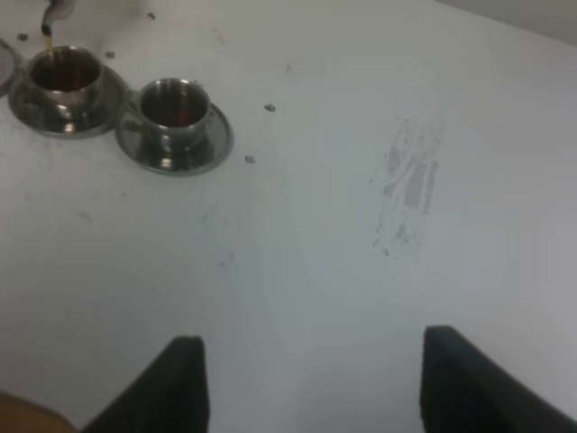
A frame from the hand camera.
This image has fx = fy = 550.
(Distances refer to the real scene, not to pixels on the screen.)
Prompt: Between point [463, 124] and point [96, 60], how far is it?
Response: about 0.345 meters

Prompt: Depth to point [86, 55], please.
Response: about 0.454 meters

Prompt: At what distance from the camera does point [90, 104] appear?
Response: about 0.449 meters

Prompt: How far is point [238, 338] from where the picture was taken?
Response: about 0.374 meters

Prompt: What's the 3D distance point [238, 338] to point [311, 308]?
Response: about 0.058 meters

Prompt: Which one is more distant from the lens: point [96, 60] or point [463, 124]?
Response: point [463, 124]

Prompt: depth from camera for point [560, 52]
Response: about 0.655 meters

